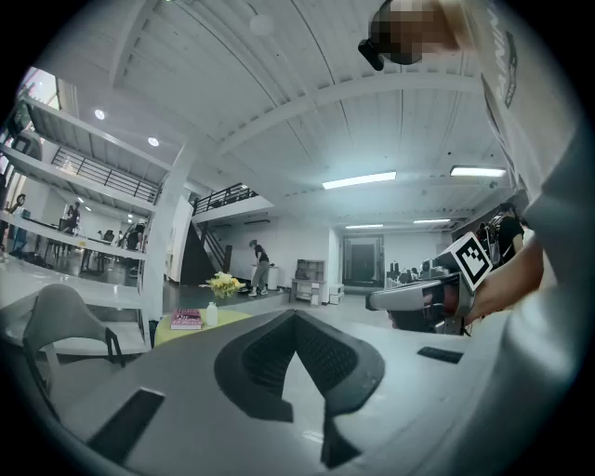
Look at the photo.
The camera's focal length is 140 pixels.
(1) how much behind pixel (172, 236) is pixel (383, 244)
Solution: 219 cm
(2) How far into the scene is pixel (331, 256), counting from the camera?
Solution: 435 cm
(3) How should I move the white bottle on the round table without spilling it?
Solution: Grip its body and keep it upright.
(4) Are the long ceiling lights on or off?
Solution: They are on.
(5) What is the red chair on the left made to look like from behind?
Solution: The chair on the left is grey, not red.
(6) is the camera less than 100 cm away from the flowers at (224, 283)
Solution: Yes
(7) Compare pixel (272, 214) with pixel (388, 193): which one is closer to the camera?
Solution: Pixel (388, 193)
